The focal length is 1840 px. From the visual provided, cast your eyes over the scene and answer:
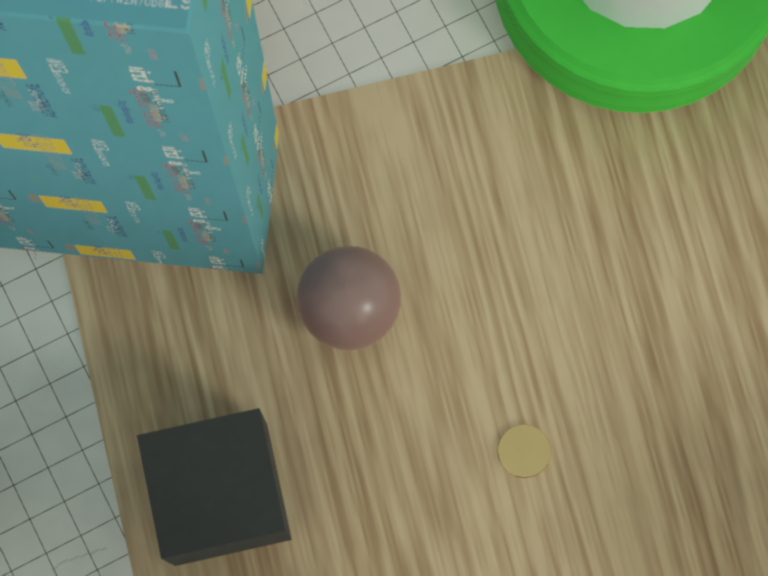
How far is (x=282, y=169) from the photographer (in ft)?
2.390

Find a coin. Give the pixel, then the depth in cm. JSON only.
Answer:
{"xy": [524, 451], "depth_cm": 70.3}

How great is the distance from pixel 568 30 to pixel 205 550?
0.239 meters

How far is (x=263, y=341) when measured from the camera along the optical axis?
714 millimetres

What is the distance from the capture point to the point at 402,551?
697 mm

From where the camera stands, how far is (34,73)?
1.623 feet

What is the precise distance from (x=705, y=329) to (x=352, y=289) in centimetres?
14.2

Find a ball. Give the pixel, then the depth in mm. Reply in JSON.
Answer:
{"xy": [348, 298], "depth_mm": 677}

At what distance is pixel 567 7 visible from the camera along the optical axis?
70.5 centimetres

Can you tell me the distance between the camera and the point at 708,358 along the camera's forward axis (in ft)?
2.338

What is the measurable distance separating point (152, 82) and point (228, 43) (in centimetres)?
4.8

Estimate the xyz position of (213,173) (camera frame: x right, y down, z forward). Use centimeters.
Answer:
(-5.4, -3.6, 57.7)

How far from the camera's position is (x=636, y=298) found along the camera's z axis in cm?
71.8

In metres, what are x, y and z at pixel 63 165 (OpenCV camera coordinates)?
(-0.102, -0.039, 0.587)

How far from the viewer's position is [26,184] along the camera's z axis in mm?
617

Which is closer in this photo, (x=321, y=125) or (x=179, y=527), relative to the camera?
(x=179, y=527)

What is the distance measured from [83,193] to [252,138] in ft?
0.197

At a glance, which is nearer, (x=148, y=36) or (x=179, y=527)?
(x=148, y=36)

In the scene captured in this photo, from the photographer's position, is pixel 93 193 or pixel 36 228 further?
pixel 36 228
